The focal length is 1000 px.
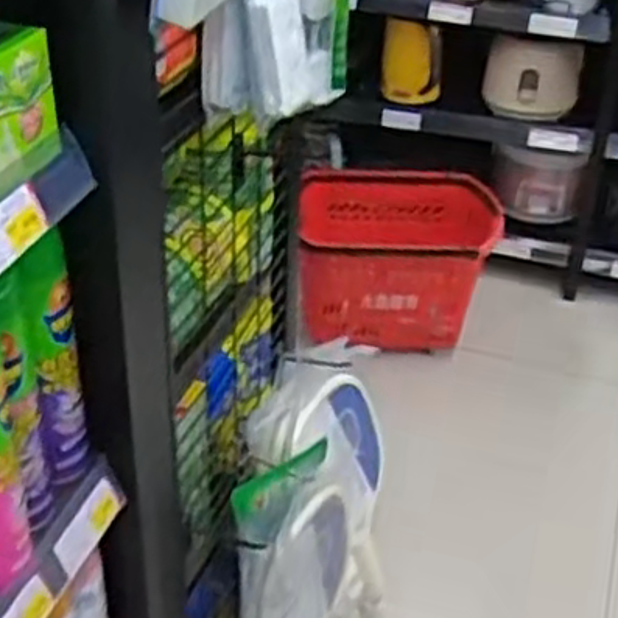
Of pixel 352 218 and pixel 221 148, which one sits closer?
pixel 221 148

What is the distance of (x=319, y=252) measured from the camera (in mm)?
2045

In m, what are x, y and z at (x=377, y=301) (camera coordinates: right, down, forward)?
(0.149, -0.019, 2.231)

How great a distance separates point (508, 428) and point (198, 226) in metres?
1.484

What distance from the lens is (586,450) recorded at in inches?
93.70

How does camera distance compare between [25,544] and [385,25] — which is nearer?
[25,544]

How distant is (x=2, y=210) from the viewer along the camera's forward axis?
67.3 cm

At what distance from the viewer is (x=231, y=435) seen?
131.3 cm

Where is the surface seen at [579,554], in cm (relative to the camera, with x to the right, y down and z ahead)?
(60.5, 54.9, 234.7)

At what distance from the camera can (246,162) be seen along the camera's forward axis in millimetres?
1072

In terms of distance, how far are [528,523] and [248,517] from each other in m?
1.248

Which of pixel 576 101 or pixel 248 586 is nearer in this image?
pixel 248 586

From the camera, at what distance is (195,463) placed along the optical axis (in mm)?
1188

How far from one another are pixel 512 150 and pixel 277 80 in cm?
157.2

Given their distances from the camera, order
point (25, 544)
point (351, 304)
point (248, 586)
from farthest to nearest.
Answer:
point (351, 304)
point (248, 586)
point (25, 544)

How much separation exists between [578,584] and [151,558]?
1478mm

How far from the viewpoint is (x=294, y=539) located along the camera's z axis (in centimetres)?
127.1

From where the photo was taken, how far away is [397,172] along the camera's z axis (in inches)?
92.69

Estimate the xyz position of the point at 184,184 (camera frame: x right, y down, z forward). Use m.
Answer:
(-0.142, -0.142, 1.132)

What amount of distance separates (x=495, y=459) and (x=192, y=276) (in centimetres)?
146.9

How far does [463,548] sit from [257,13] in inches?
65.48

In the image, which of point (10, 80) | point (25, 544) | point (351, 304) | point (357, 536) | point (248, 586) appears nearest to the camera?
point (10, 80)

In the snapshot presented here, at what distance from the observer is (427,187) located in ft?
7.609
